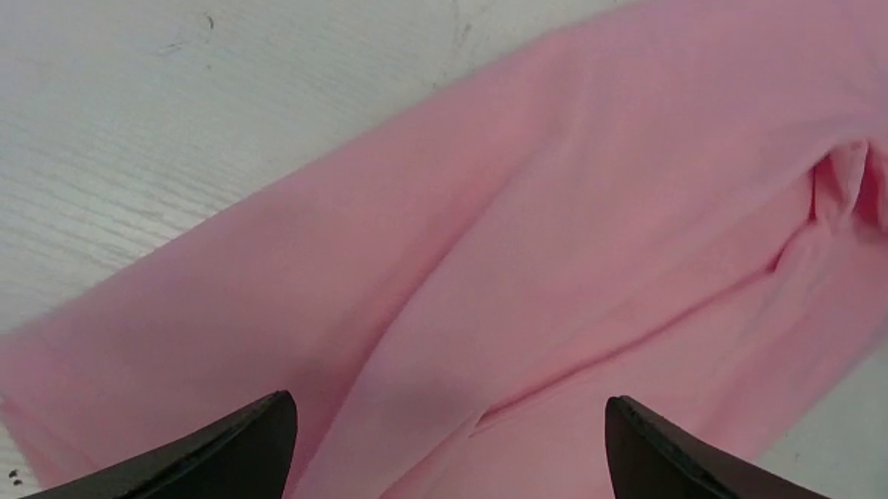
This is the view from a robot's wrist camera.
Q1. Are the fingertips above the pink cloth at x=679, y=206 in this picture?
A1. No.

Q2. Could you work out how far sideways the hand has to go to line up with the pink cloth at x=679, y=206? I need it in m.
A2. Looks like 0.098 m to the right.

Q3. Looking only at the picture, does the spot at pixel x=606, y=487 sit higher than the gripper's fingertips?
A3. No.

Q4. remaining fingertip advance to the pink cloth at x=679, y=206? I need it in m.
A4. Roughly 0.134 m.

